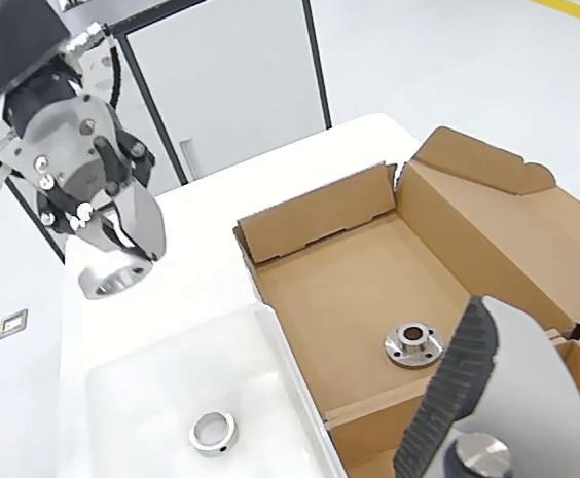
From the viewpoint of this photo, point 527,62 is 93.7 inches away.
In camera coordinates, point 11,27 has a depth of 9.3 inches.
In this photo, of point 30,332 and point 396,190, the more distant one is point 30,332.
